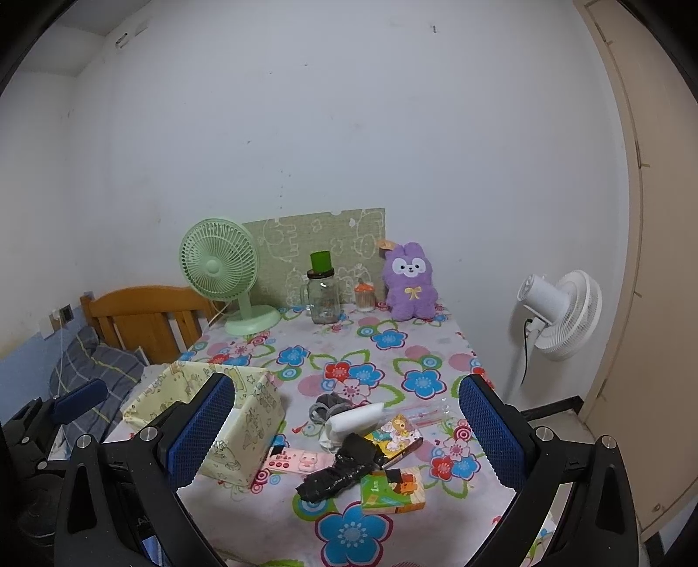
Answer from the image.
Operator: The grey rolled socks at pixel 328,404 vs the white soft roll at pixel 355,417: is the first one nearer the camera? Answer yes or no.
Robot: No
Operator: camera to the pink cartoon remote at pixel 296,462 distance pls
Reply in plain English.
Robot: The pink cartoon remote at pixel 296,462 sits 306 mm from the camera.
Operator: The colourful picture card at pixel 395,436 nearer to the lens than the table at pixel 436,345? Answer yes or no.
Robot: Yes
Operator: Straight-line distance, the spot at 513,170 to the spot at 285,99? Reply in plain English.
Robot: Measured in 3D, the distance from the spot at 513,170 to the spot at 285,99 is 729 mm.
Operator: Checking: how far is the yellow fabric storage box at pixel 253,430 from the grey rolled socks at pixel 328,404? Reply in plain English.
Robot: The yellow fabric storage box at pixel 253,430 and the grey rolled socks at pixel 328,404 are 125 mm apart.
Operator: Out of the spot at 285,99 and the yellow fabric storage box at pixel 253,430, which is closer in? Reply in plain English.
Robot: Of the spot at 285,99 and the yellow fabric storage box at pixel 253,430, the one in front from the camera's view is the yellow fabric storage box at pixel 253,430.
